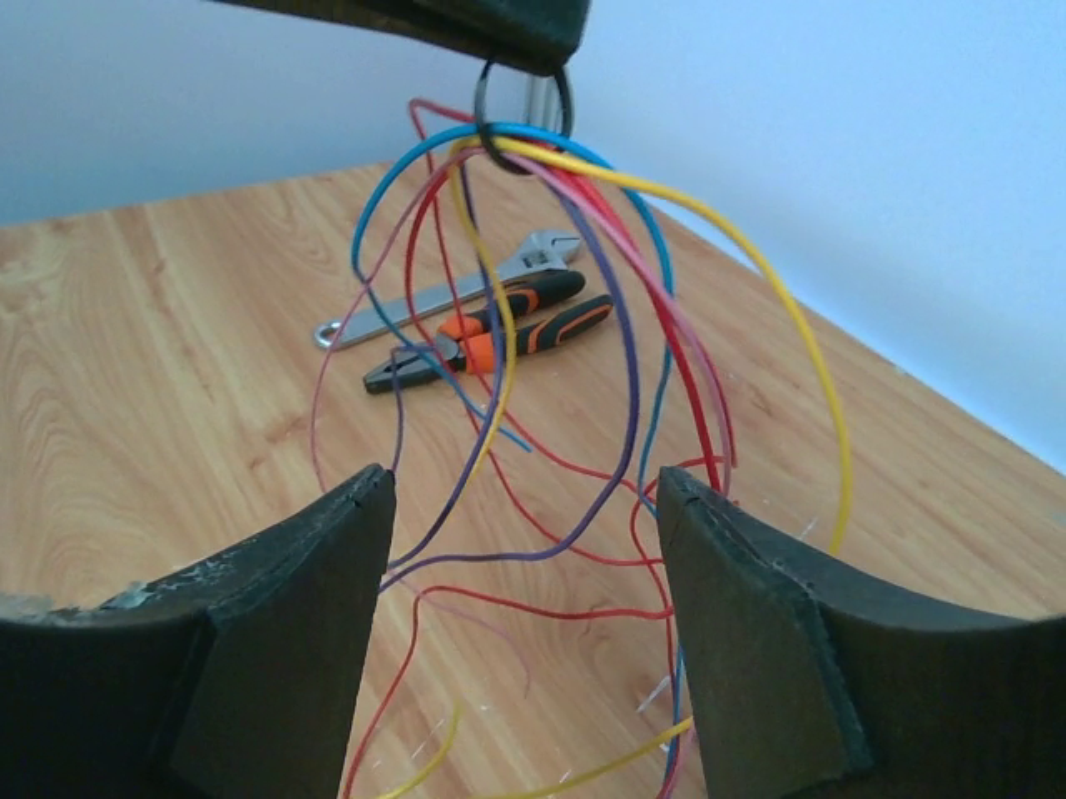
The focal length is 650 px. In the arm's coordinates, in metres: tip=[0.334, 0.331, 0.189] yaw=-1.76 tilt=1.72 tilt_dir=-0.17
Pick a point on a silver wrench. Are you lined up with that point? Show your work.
Silver wrench: at (545, 250)
Where the gripper would land if lowered straight down: (463, 764)
Gap right in the image ≈ 0.037 m
Gap up in the image ≈ 0.392 m
Image right, in the arm's axes = (cos(yaw), sin(yaw)) = (cos(-1.76), sin(-1.76)) = (-0.188, -0.982)
Image up, in the arm's axes = (-sin(yaw), cos(yaw)) = (0.982, -0.188)
Move = gap right * image right + gap up * image up = 0.037 * (-0.188, -0.982) + 0.392 * (0.982, -0.188) = (0.378, -0.110) m
Goal = tip + move = (0.334, 0.331) + (0.378, -0.110) = (0.712, 0.221) m
Distance to move = sqrt(0.378^2 + (-0.110)^2) = 0.394 m
Lined up (within 0.02 m)? 0.394 >= 0.02, so no
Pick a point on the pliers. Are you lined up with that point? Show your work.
Pliers: at (472, 357)
Where the gripper would land if lowered straight down: (463, 764)
Gap right in the image ≈ -0.014 m
Gap up in the image ≈ 0.243 m
Image right, in the arm's axes = (cos(yaw), sin(yaw)) = (cos(-1.76), sin(-1.76)) = (-0.188, -0.982)
Image up, in the arm's axes = (-sin(yaw), cos(yaw)) = (0.982, -0.188)
Move = gap right * image right + gap up * image up = -0.014 * (-0.188, -0.982) + 0.243 * (0.982, -0.188) = (0.241, -0.032) m
Goal = tip + move = (0.334, 0.331) + (0.241, -0.032) = (0.575, 0.299) m
Distance to move = sqrt(0.241^2 + (-0.032)^2) = 0.243 m
Lined up (within 0.02 m)? 0.243 >= 0.02, so no
